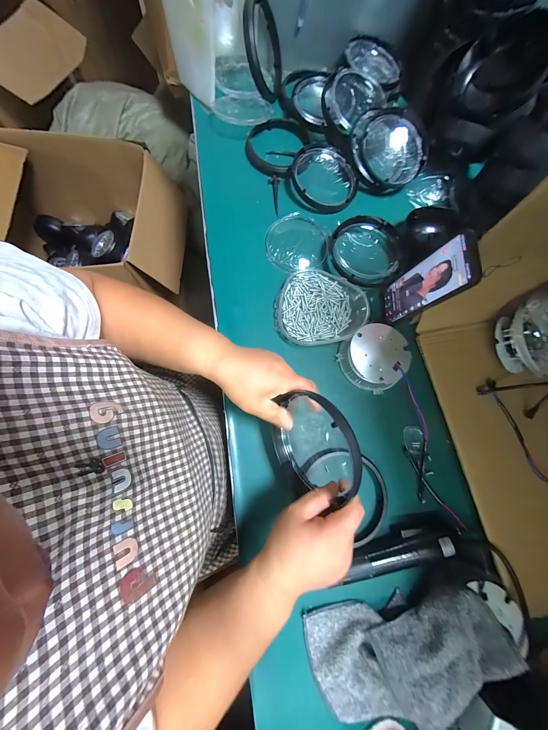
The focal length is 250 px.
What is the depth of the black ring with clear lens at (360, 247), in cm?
46.2
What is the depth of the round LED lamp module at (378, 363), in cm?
41.9
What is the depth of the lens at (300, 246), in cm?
47.4
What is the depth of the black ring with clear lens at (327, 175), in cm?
50.4
